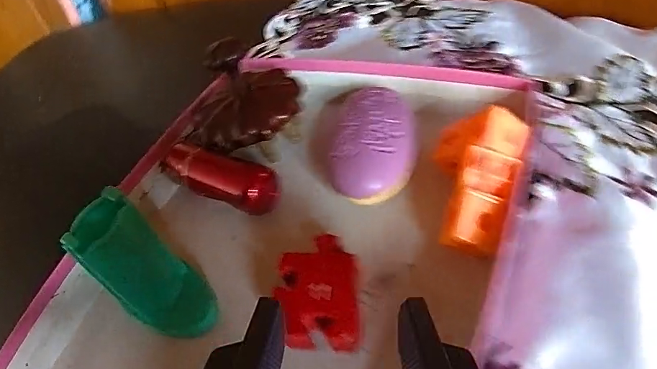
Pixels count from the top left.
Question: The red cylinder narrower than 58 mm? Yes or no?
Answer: yes

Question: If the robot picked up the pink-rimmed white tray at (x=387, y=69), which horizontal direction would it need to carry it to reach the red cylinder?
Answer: left

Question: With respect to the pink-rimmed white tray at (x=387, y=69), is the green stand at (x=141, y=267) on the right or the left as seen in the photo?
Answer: left

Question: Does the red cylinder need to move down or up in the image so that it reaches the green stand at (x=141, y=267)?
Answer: down

